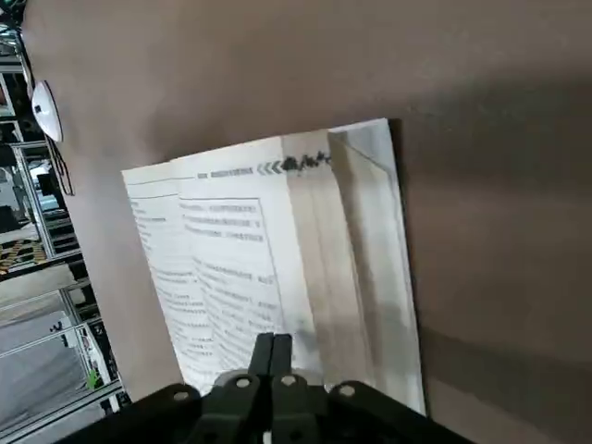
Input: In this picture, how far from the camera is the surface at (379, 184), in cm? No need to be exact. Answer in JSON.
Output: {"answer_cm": 14}
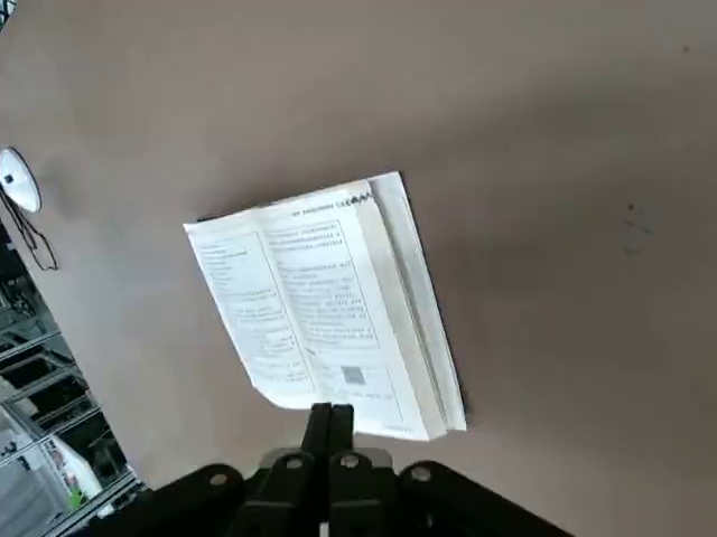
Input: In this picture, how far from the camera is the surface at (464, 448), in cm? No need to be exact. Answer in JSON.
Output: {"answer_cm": 41}
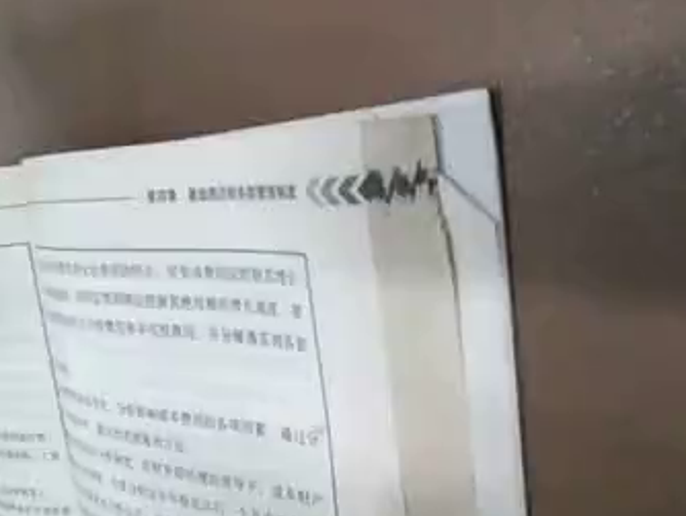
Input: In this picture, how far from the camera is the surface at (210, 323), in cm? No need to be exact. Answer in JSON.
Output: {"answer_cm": 18}
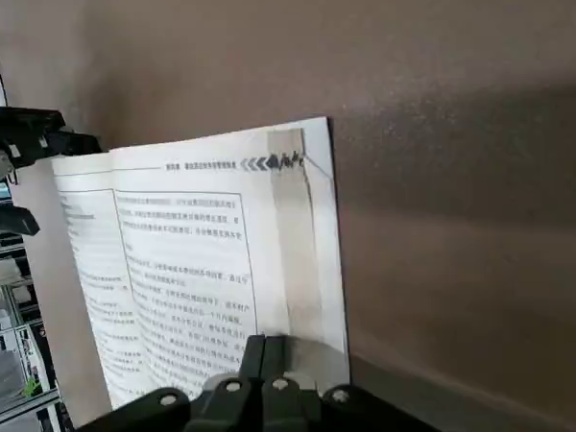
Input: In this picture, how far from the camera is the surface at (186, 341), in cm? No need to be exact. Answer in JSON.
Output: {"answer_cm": 20}
